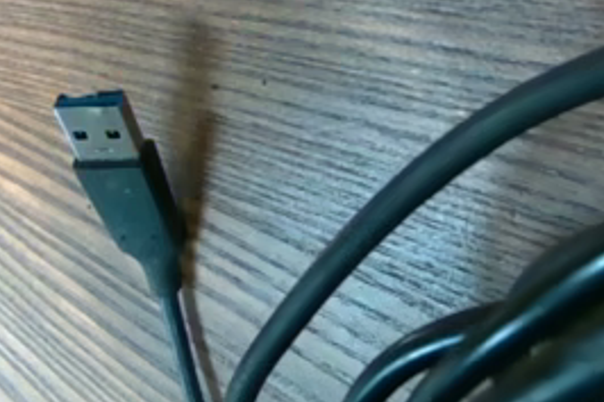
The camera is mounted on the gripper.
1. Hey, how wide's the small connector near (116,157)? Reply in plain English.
The real width of the small connector near (116,157) is roughly 1.5 centimeters.
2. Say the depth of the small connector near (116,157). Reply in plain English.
In this image, the depth of the small connector near (116,157) is roughly 12.6 centimeters.
